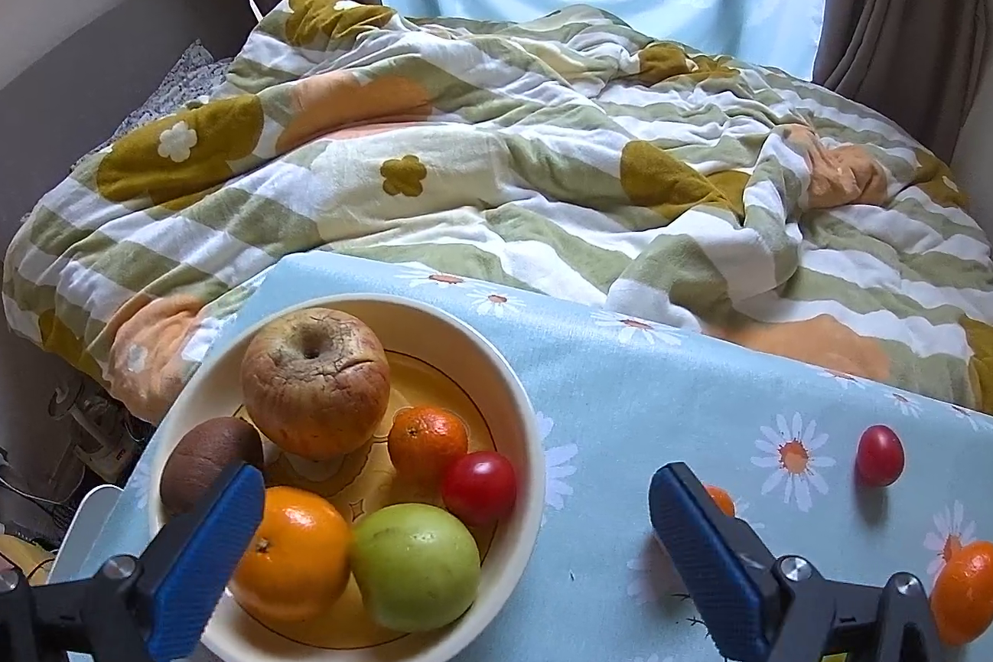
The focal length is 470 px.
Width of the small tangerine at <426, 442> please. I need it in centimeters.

The small tangerine at <426, 442>: about 3.3 centimeters.

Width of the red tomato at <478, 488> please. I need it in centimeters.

The red tomato at <478, 488>: about 3.3 centimeters.

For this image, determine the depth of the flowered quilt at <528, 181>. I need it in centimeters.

Its depth is about 61.1 centimeters.

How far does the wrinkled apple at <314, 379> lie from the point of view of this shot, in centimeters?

Close to 19.0 centimeters.

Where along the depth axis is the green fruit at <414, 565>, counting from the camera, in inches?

The camera is 6.0 inches from the green fruit at <414, 565>.

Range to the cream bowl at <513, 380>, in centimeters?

Around 21.0 centimeters.

